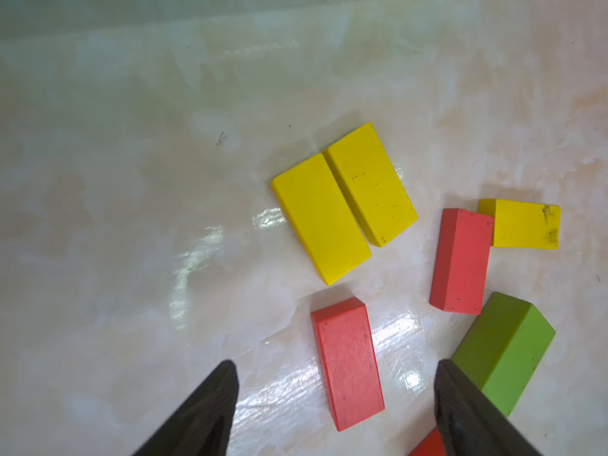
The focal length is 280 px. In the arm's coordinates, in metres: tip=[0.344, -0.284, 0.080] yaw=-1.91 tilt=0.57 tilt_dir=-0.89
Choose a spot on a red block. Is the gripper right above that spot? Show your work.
Red block: at (346, 386)
Spot straight below the gripper: (301, 309)
Gap right in the image ≈ 0.023 m
Gap up in the image ≈ -0.038 m
Image right, in the arm's axes = (cos(yaw), sin(yaw)) = (cos(-1.91), sin(-1.91)) = (-0.333, -0.943)
Image up, in the arm's axes = (-sin(yaw), cos(yaw)) = (0.943, -0.333)
Move = gap right × image right + gap up × image up = 0.023 × (-0.333, -0.943) + (-0.038) × (0.943, -0.333) = (-0.043, -0.009) m
Target = tip + move = (0.344, -0.284) + (-0.043, -0.009) = (0.301, -0.293) m
Distance to move = √((-0.043)² + (-0.009)²) = 0.044 m
Lined up (within 0.02 m)? 0.044 ≥ 0.02, so no
